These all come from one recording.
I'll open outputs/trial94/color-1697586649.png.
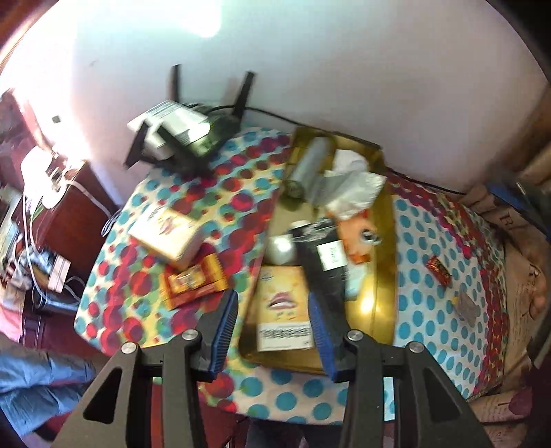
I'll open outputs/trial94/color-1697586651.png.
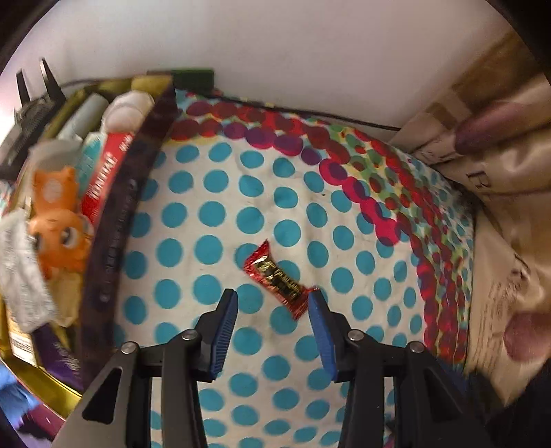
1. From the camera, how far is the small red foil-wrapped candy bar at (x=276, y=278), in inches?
6.1
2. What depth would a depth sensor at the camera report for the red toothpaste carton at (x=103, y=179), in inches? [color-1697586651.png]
5.4
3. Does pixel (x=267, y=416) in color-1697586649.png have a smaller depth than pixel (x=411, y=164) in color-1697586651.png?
yes
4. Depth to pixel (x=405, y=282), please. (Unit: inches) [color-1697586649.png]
10.3
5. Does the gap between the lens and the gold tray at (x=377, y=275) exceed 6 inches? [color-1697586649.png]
yes
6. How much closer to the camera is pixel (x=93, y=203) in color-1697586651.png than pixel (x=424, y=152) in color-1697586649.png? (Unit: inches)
7.7
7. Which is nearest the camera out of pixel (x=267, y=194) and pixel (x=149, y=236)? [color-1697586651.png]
pixel (x=149, y=236)
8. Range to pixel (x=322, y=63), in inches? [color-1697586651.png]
7.0
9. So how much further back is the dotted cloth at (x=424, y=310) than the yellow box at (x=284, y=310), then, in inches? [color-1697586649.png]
1.9
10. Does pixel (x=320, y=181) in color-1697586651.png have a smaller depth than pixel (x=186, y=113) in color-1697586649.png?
yes
